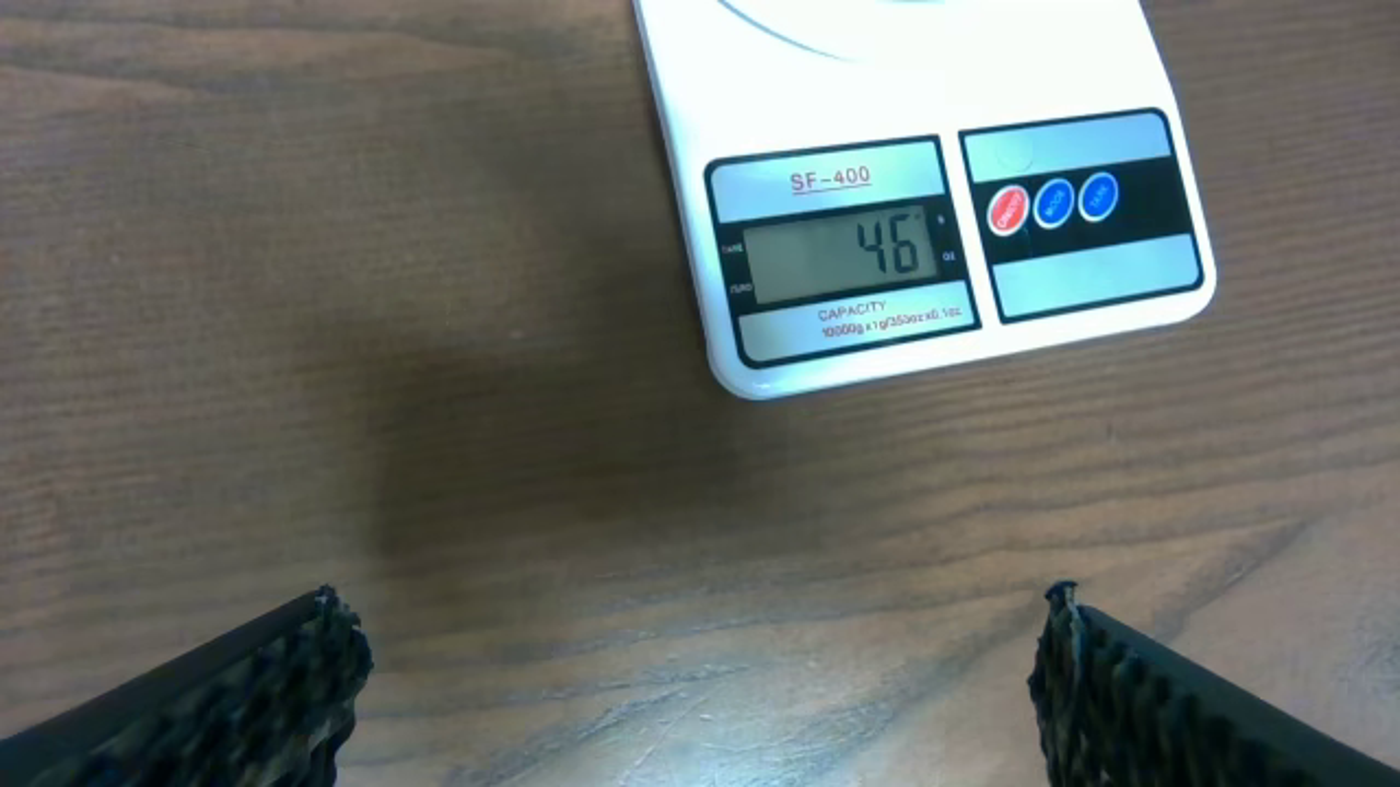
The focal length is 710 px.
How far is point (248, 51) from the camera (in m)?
0.196
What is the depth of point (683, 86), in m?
0.188
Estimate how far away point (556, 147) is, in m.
0.202
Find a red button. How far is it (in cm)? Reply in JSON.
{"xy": [1009, 210], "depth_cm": 19.7}
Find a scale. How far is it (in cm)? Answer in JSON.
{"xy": [941, 200], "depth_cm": 19.4}
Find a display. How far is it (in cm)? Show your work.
Location: (862, 250)
Opposite edges: (750, 266), (927, 240)
Size in pixels = sqrt((927 - 750)^2 + (266 - 240)^2) = 179 px
Real size ≈ 5.0 cm
Depth = focal length * real size / size in pixels = 710 * 5.0 / 179 = 19.8 cm
